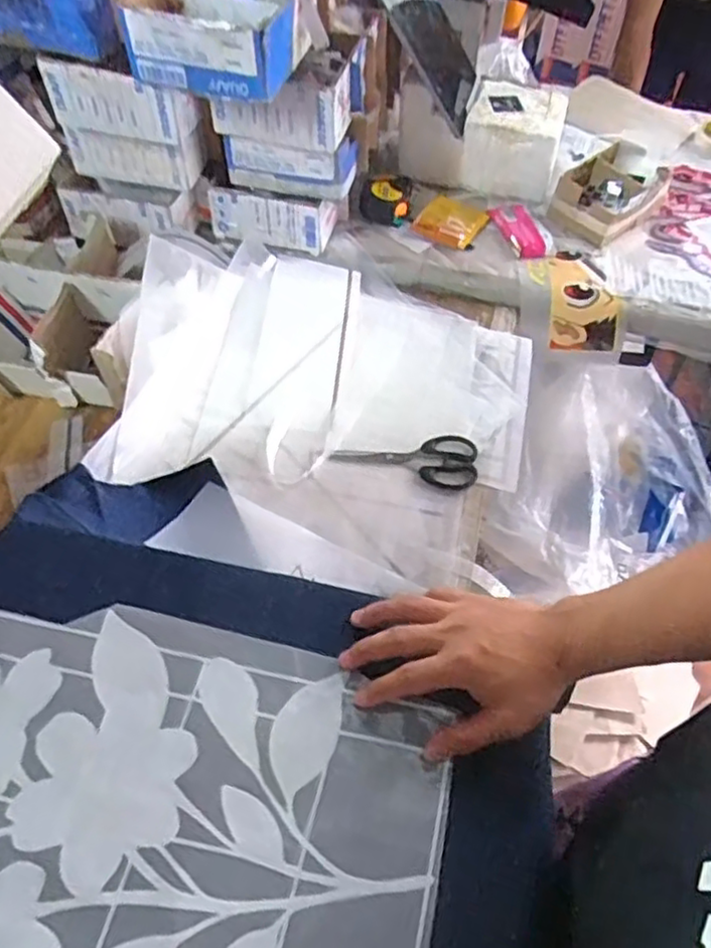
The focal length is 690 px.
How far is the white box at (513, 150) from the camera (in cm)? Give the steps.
Opposite edges: (521, 86), (502, 200)
True size across the view: about 17.6 cm
Size in the image = sqrt((521 - 502)^2 + (200 - 86)^2) = 116 px
Depth = focal length * true size / size in the image = 690 * 17.6 / 116 = 104.7 cm
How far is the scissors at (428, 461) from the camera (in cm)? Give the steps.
Opposite edges: (328, 457), (478, 457)
True size across the view: about 17.3 cm
Size in the image = 478 - 328 = 150 px
Depth = focal length * true size / size in the image = 690 * 17.3 / 150 = 79.6 cm
